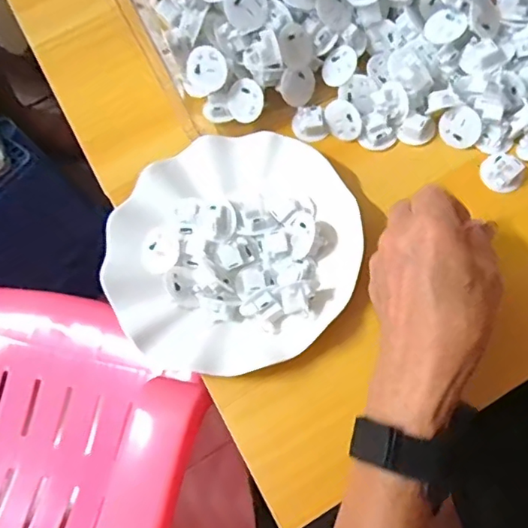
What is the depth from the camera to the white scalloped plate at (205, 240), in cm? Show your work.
Edge pixels: (101, 265), (362, 263)
Physical size across the view ≈ 18.9 cm
Apparent size = √((362 - 101)² + (265 - 263)²) = 261 px
Focal length ≈ 540 px
Distance = focal length · physical size / apparent size = 540 · 18.9 / 261 = 39.1 cm
